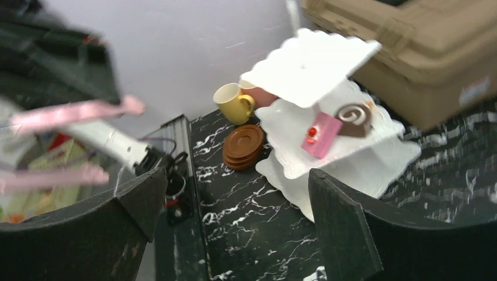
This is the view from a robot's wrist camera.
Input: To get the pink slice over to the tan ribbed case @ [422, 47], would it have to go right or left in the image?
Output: Right
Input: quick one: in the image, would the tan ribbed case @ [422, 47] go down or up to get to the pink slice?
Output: Down
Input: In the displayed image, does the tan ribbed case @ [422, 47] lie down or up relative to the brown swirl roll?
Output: Up
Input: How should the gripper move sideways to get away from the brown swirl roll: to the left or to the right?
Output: Left
